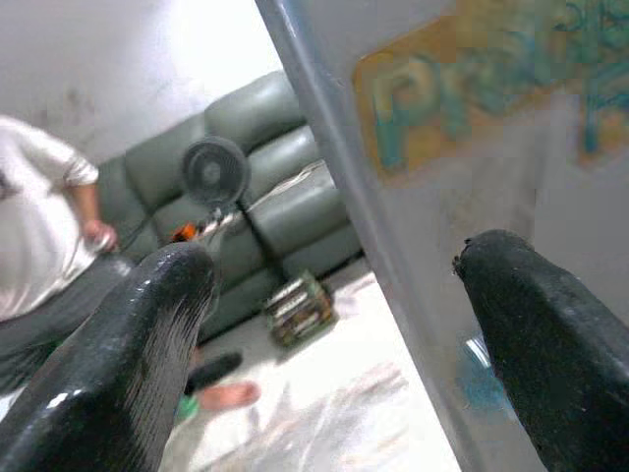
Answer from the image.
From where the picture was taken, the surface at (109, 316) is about 2.6 in away.
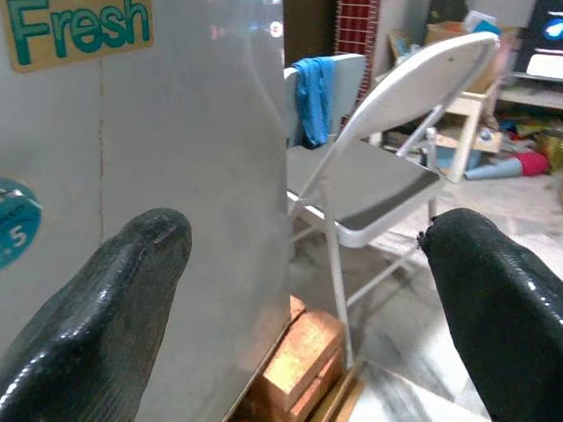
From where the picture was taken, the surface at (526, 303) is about 2.6 in away.
